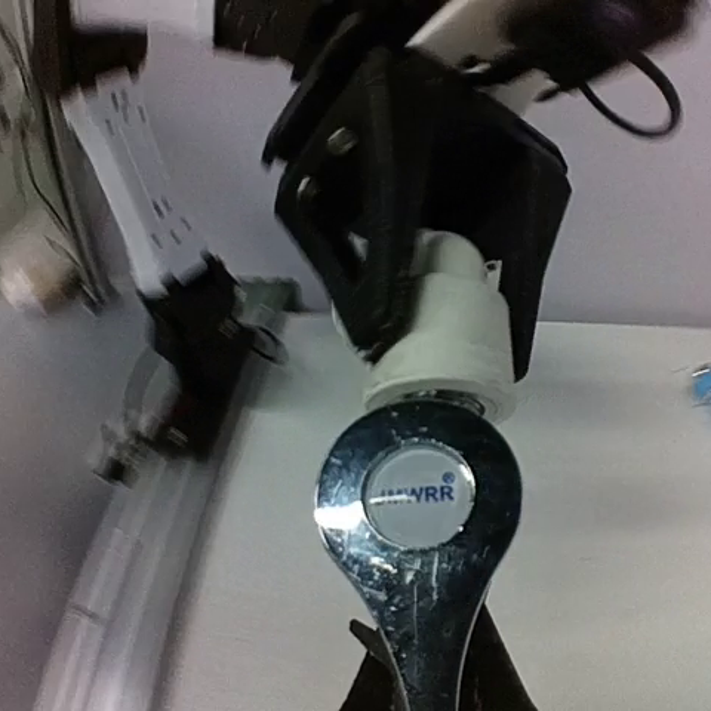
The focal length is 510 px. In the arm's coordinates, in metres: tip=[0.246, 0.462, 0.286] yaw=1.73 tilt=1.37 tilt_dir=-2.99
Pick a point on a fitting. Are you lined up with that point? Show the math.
Fitting: at (443, 334)
Spot straight below the gripper: (443, 611)
Gap right in the picture ≈ -0.001 m
Gap up in the picture ≈ 0.048 m
Picture right, in the arm's axes = (cos(yaw), sin(yaw)) = (cos(1.73), sin(1.73)) = (-0.159, 0.987)
Picture up, in the arm's axes = (-sin(yaw), cos(yaw)) = (-0.987, -0.159)
Move = gap right * picture right + gap up * picture up = -0.001 * (-0.159, 0.987) + 0.048 * (-0.987, -0.159) = (-0.047, -0.009) m
Target = tip + move = (0.246, 0.462) + (-0.047, -0.009) = (0.199, 0.453) m
Distance to move = sqrt((-0.047)^2 + (-0.009)^2) = 0.048 m
Lined up (within 0.02 m)? 0.048 >= 0.02, so no
